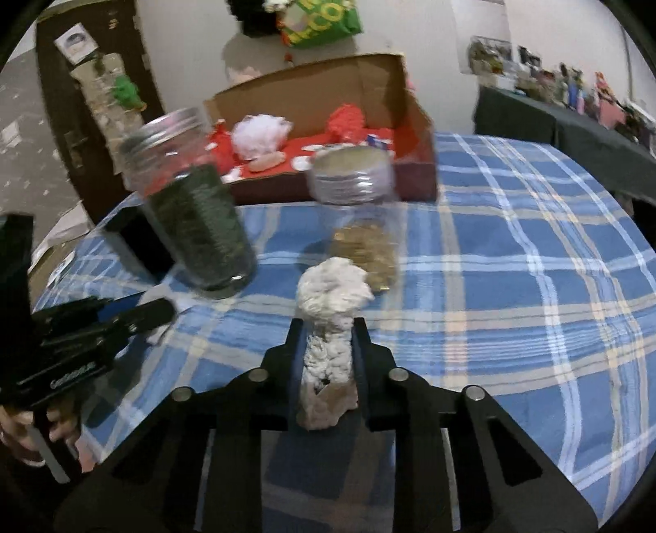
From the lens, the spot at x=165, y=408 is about 5.5 centimetres away.
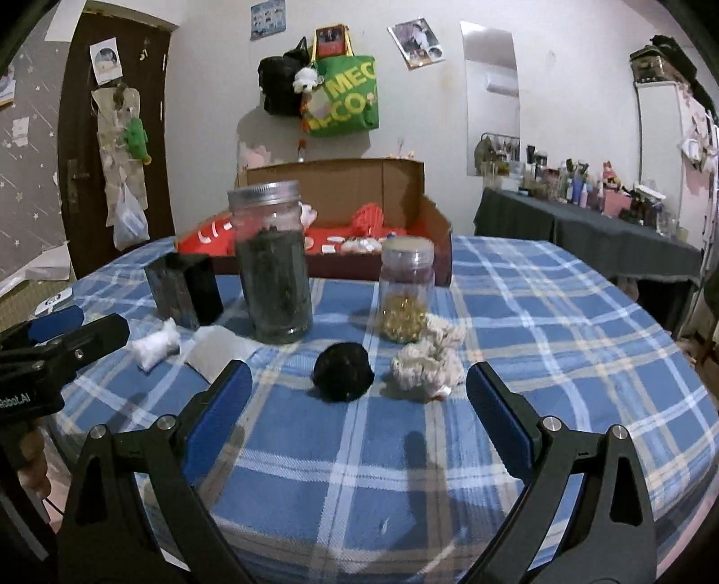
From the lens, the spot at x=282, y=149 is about 126.7 centimetres away.
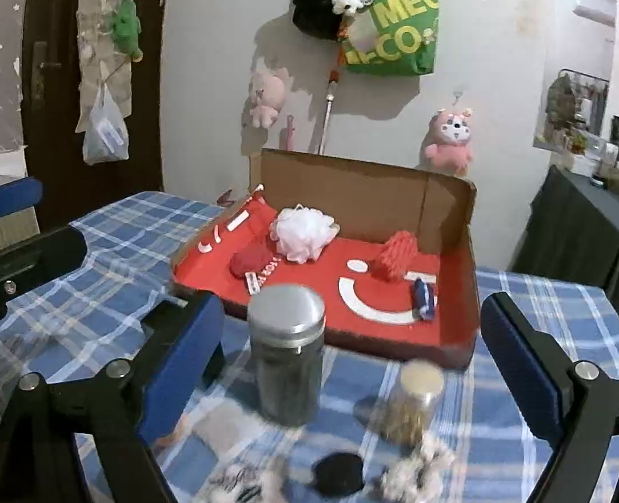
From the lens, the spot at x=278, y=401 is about 27.6 centimetres away.
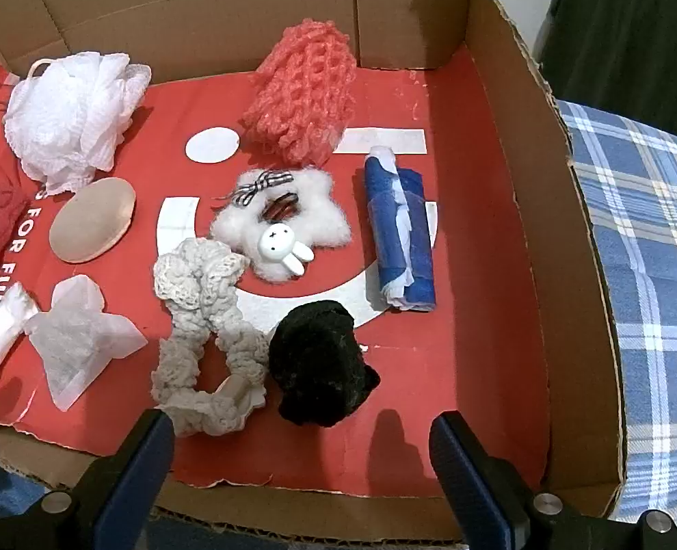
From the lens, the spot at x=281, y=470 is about 13.9 centimetres away.
